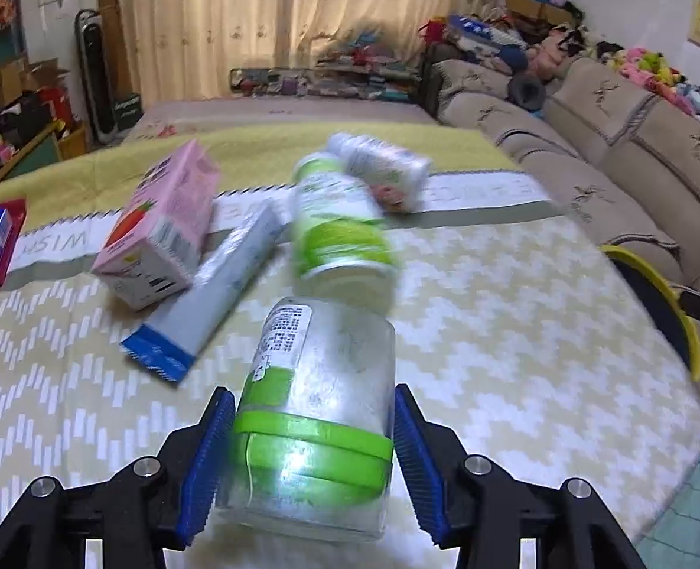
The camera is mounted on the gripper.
distance camera to the spot at (x=192, y=108):
6.3 feet
the spot at (x=348, y=552) camera depth:
0.4 feet
the spot at (x=324, y=45) depth value:
7.5 feet
the spot at (x=92, y=113) z-depth:
5.4 feet
distance camera to the spot at (x=493, y=55):
5.9 feet
closest between the spot at (x=173, y=93) and the spot at (x=600, y=362):
the spot at (x=600, y=362)
